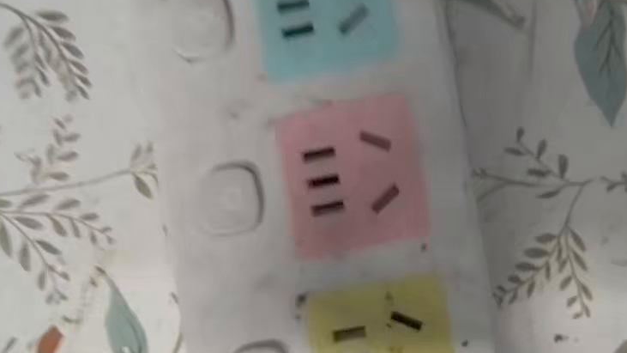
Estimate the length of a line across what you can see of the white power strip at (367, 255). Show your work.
Actual size: about 7.7 cm
Opposite edges: (176, 287), (482, 236)
Apparent size = sqrt((482 - 176)^2 + (287 - 236)^2) = 310 px
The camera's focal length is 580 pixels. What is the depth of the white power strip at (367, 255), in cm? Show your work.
Distance from the camera = focal length * actual size / apparent size = 580 * 7.7 / 310 = 14.4 cm
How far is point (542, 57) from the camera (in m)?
0.170
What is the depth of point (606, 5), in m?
0.169
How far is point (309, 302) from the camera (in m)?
0.143
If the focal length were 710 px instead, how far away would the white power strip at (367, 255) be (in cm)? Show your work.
Distance from the camera = focal length * actual size / apparent size = 710 * 7.7 / 310 = 17.6 cm
